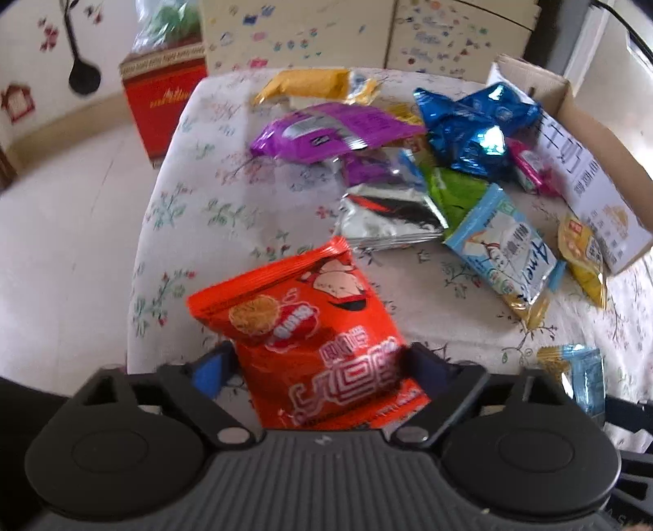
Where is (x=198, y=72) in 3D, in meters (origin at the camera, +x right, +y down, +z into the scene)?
(-0.251, -0.407, 0.478)

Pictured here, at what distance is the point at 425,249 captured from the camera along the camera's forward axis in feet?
0.636

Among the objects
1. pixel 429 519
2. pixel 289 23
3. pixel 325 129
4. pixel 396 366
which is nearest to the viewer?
pixel 429 519

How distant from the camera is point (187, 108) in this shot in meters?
0.300

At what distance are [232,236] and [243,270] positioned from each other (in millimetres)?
28

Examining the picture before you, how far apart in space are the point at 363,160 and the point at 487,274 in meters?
0.113

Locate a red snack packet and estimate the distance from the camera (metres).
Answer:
(306,339), 0.125 metres

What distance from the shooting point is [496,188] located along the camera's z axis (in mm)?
191

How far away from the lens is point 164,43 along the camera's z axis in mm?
426

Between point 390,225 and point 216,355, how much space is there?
122 millimetres

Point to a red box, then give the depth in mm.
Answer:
(163, 97), 499 mm

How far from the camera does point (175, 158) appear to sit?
23.7cm

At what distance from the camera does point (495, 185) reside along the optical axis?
192 mm

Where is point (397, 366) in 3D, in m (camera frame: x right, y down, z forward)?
(0.033, 0.041, 0.126)

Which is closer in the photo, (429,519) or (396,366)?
(429,519)

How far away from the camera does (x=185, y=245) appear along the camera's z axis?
0.611 ft

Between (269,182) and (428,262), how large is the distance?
5.00 inches

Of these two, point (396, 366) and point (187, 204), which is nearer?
point (396, 366)

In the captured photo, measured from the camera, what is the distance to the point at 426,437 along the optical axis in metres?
0.058
